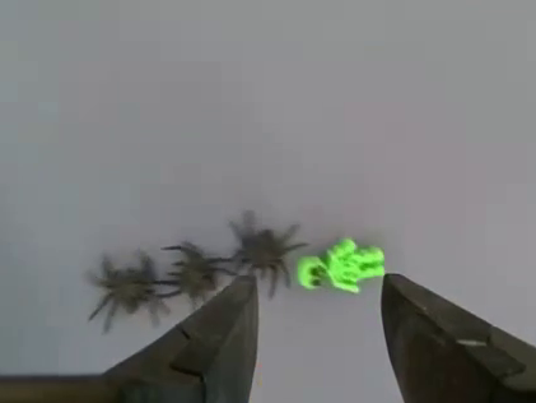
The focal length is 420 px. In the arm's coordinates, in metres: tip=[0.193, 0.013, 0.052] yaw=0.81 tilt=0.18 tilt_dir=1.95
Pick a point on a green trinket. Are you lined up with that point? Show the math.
Green trinket: at (343, 267)
Going straight down, the gripper lands at: (296, 246)
Gap right in the image ≈ 0.018 m
Gap up in the image ≈ -0.007 m
Image right, in the arm's axes = (cos(yaw), sin(yaw)) = (cos(0.81), sin(0.81)) = (0.689, 0.724)
Image up, in the arm's axes = (-sin(yaw), cos(yaw)) = (-0.724, 0.689)
Move = gap right × image right + gap up × image up = 0.018 × (0.689, 0.724) + (-0.007) × (-0.724, 0.689) = (0.017, 0.008) m
Target = tip + move = (0.193, 0.013) + (0.017, 0.008) = (0.210, 0.021) m
Distance to move = √(0.017² + 0.008²) = 0.019 m
Lined up (within 0.02 m)? 0.019 < 0.02, so yes
